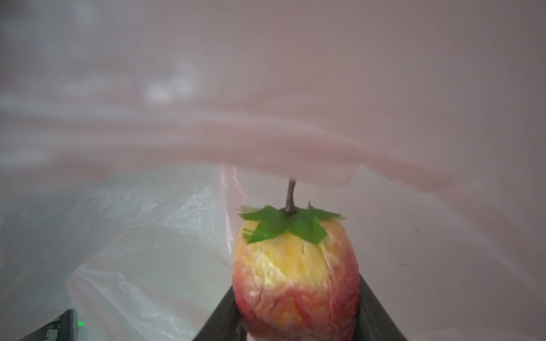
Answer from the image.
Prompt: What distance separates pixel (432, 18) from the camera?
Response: approx. 245 mm

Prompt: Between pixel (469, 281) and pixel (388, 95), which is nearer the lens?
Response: pixel (469, 281)

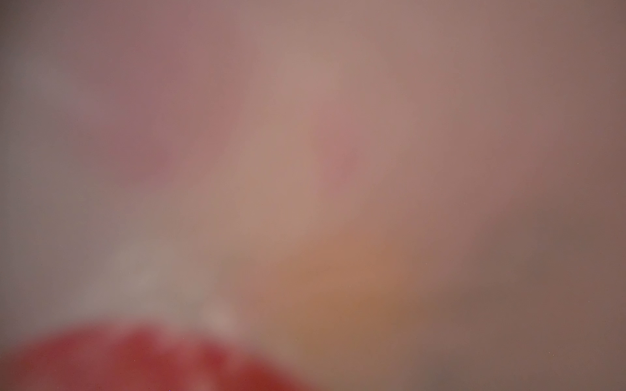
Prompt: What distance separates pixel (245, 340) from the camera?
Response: approx. 79 mm

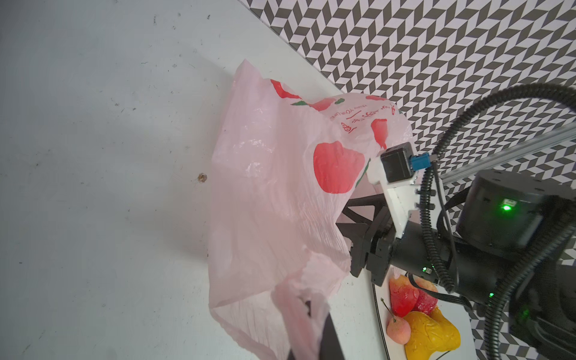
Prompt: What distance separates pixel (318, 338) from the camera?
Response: approx. 72 mm

